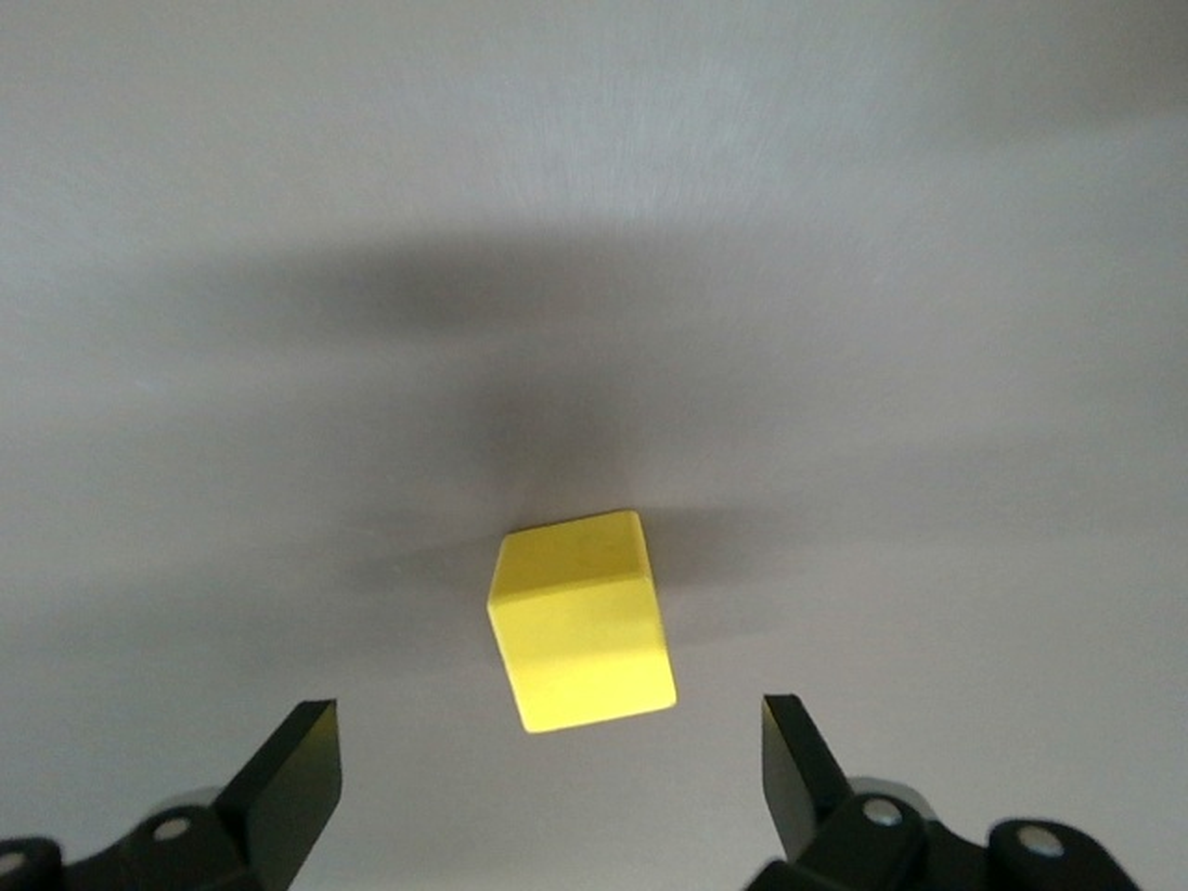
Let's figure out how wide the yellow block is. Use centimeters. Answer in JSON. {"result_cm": 5.0}
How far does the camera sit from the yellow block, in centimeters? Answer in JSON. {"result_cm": 21.7}
